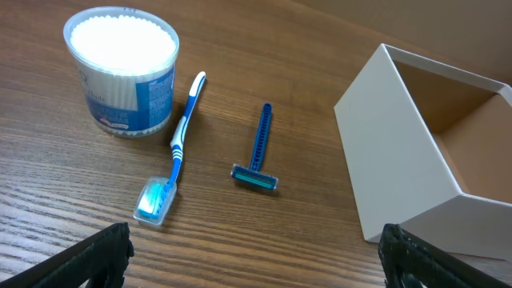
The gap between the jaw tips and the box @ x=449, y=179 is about 156 millimeters.
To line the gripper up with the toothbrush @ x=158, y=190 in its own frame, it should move 76 millimeters left and 49 millimeters down.
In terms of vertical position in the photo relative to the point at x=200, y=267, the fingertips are further up.
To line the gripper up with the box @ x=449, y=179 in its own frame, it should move 132 millimeters right and 27 millimeters down.
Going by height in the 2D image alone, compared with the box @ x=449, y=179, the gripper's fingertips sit lower.
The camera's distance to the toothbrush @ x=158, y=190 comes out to 203 millimeters.
